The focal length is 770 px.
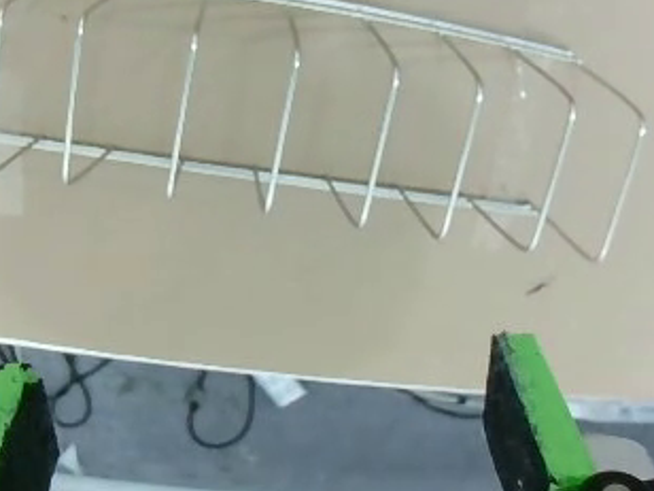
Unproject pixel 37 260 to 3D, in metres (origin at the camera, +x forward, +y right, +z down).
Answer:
(0.402, -0.158, 0.009)

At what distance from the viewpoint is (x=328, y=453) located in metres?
1.604

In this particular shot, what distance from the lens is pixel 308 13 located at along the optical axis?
364mm

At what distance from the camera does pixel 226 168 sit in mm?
389

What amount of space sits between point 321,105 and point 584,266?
0.178m

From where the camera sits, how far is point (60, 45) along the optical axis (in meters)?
0.359

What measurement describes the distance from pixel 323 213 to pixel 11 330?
0.629ft

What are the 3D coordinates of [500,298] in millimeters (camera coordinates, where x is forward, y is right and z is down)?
(430, 98, 31)

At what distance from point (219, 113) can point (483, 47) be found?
137 millimetres

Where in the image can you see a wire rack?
(274,111)

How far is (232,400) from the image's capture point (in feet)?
5.090

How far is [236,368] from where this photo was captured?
0.434m

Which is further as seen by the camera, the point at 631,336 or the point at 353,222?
the point at 631,336

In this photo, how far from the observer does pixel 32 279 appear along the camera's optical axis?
406mm

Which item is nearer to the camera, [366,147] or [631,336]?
[366,147]

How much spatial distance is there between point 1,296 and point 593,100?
13.52 inches

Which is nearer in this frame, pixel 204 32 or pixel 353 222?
pixel 204 32

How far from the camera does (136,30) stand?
1.179ft
